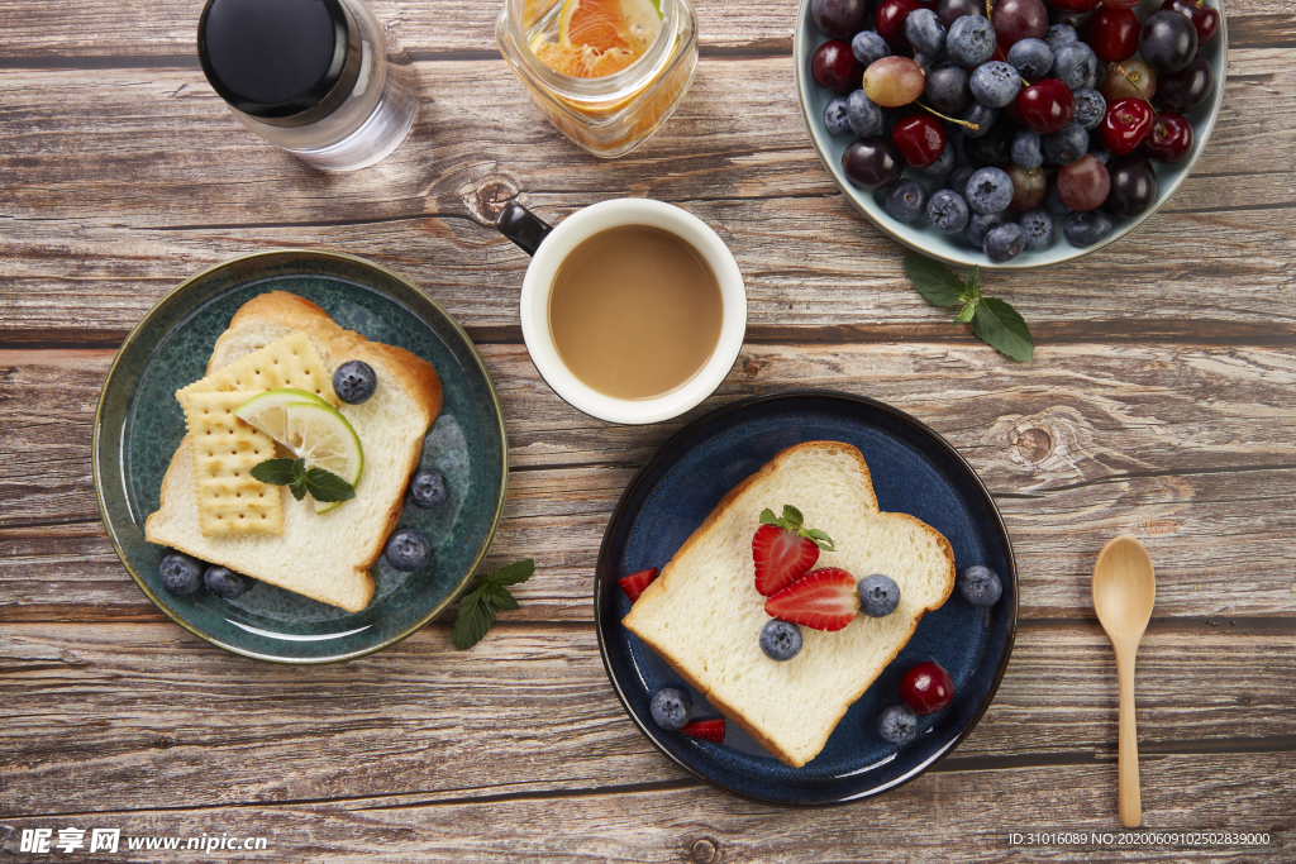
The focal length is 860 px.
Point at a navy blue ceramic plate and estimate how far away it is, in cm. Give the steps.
Position in the image: (903, 491)
Opposite edges: (681, 433), (953, 748)
Apparent size = sqrt((953 - 681)^2 + (748 - 433)^2) = 416 px
Real size: about 19.6 cm
Distance from the camera = focal length * real size / apparent size = 860 * 19.6 / 416 = 40.5 cm
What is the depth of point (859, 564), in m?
0.398
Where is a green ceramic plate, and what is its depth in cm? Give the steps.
Position in the image: (160, 430)
Opposite edges: (124, 344), (479, 558)
Apparent size = sqrt((479 - 124)^2 + (558 - 344)^2) = 415 px
Real size: about 19.4 cm
Distance from the camera = focal length * real size / apparent size = 860 * 19.4 / 415 = 40.2 cm
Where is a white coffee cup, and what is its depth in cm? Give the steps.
Position in the image: (554, 256)
Opposite edges: (503, 211), (723, 377)
Apparent size = sqrt((723 - 503)^2 + (377 - 211)^2) = 276 px
Real size: about 11.4 cm
Distance from the camera = focal length * real size / apparent size = 860 * 11.4 / 276 = 35.5 cm
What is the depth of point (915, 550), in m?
0.396
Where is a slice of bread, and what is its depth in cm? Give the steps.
Position in the image: (734, 609)
Opposite edges: (705, 695), (876, 497)
Apparent size = sqrt((876 - 705)^2 + (695 - 497)^2) = 262 px
Real size: about 12.1 cm
Distance from the camera = focal length * real size / apparent size = 860 * 12.1 / 262 = 39.7 cm
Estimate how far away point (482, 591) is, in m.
0.409
